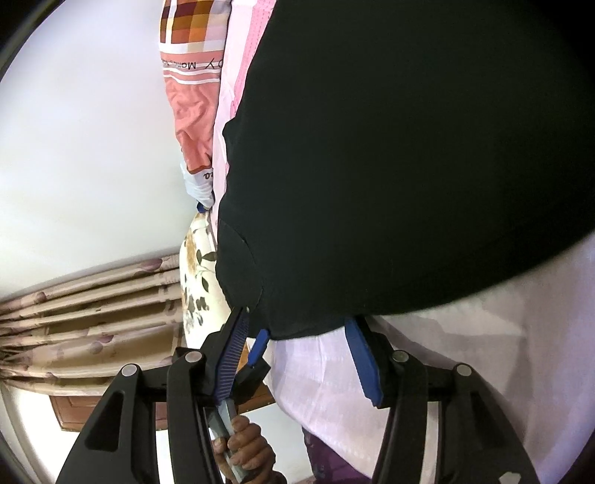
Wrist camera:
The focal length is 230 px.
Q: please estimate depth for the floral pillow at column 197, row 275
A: 0.747 metres
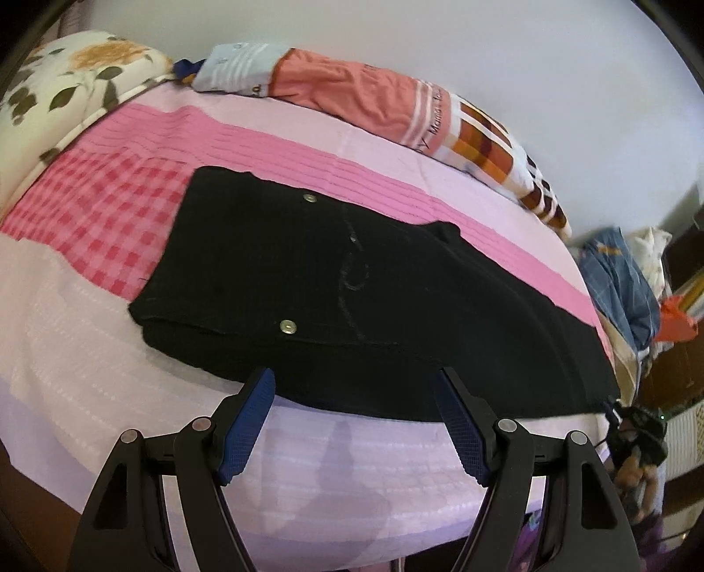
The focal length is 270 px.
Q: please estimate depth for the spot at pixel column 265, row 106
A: 0.369 metres
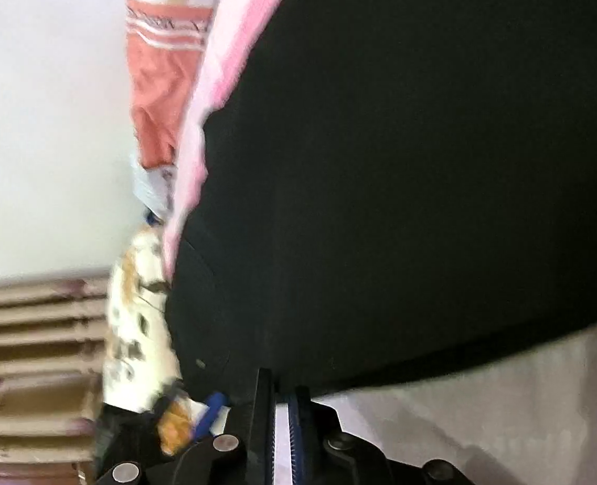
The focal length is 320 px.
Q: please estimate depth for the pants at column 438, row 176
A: 0.080 metres
